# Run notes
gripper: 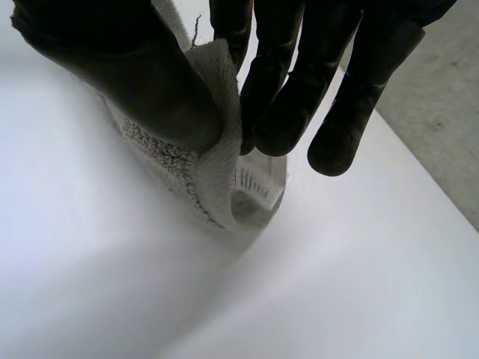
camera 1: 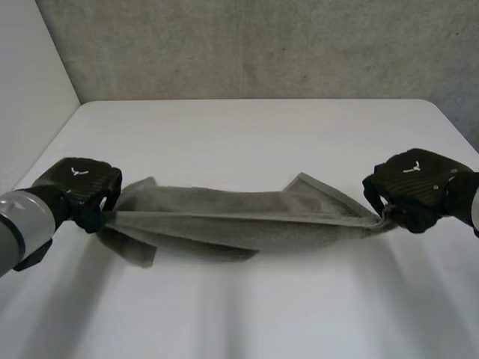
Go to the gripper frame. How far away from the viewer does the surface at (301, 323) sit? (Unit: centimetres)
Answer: The surface at (301, 323) is at a depth of 31.2 centimetres.
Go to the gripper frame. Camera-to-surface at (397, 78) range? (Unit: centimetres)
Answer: The surface at (397, 78) has a depth from the camera of 65.6 centimetres.
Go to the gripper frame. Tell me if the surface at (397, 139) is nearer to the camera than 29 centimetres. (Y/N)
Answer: N
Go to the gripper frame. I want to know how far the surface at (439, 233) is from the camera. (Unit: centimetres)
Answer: From where the picture was taken, the surface at (439, 233) is about 53.4 centimetres away.
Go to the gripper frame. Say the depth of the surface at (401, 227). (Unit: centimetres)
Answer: The camera sees the surface at (401, 227) at a depth of 49.3 centimetres.
